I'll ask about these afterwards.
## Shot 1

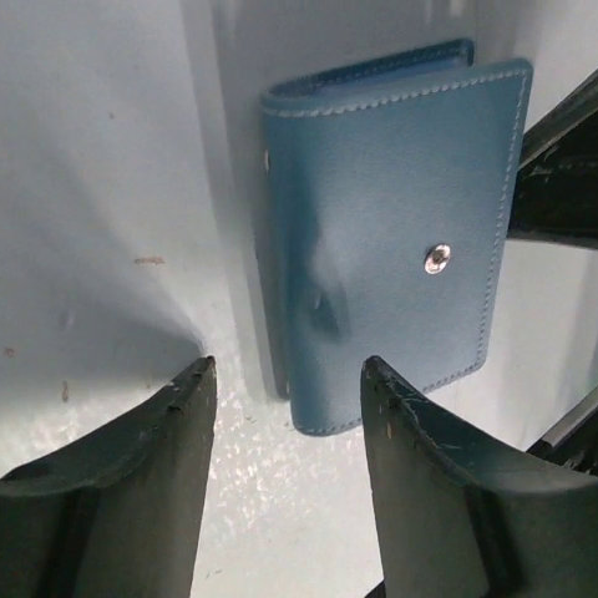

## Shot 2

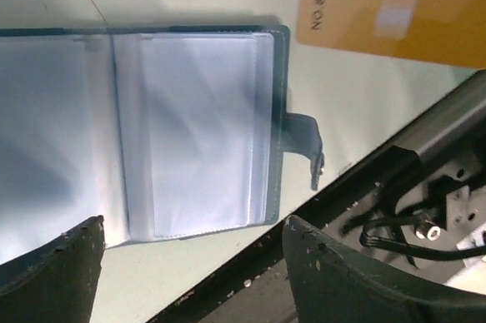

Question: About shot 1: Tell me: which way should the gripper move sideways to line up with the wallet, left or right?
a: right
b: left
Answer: a

